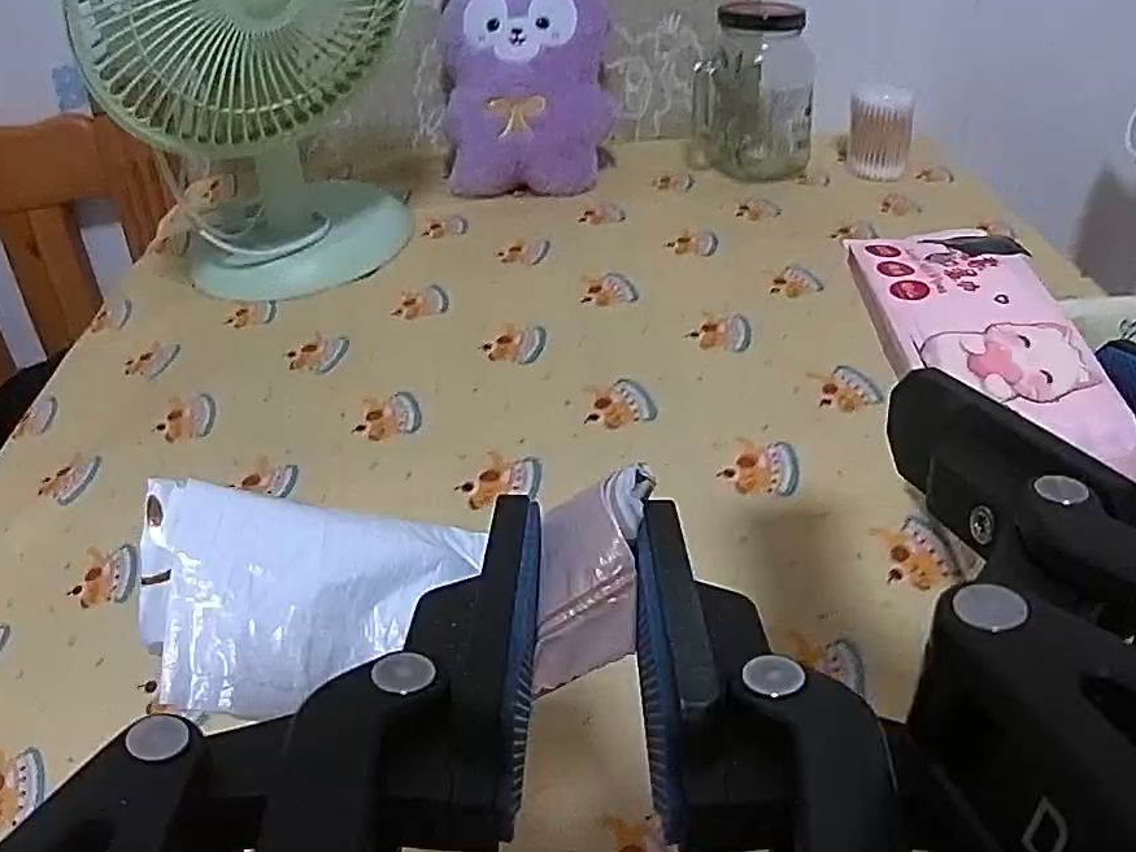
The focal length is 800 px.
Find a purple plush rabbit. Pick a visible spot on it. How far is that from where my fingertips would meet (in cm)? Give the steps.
Where the fingertips would meet: pixel (574, 522), depth ≈ 13.1 cm
Purple plush rabbit: pixel (526, 29), depth ≈ 60.0 cm
Forward = object depth - fingertip depth = 60.0 - 13.1 = 46.9 cm
Right of the fingertips ≈ -3.9 cm
Down from the fingertips ≈ -25.8 cm
Straight-line distance = √(forward² + right² + down²) = √(46.9² + (-3.9)² + (-25.8)²) = 53.7 cm
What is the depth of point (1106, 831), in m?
0.035
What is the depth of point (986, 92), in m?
0.745
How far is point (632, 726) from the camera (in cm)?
24.5
